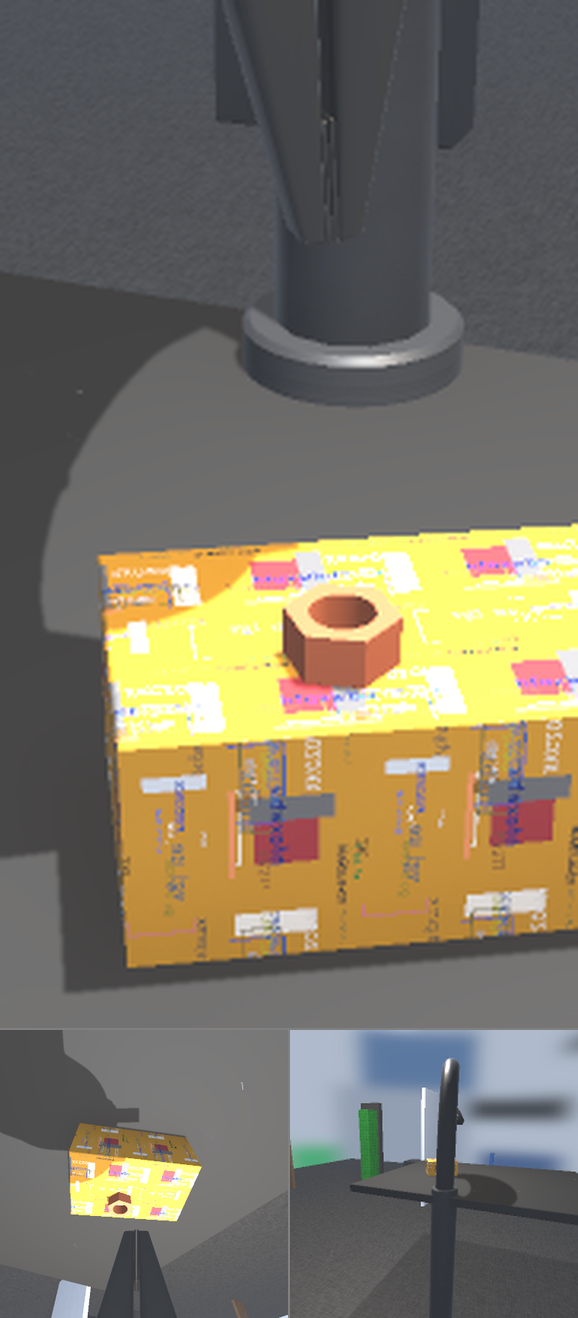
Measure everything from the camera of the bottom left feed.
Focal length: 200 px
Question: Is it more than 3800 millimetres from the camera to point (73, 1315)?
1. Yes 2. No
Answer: 2

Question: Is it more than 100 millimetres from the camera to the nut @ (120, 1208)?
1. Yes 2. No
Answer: 1

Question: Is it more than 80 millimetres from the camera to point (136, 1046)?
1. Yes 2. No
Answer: 1

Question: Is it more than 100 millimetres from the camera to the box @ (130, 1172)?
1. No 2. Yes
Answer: 2

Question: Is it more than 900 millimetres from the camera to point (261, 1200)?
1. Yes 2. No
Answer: 2

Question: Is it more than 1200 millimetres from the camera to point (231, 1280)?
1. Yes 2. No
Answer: 1

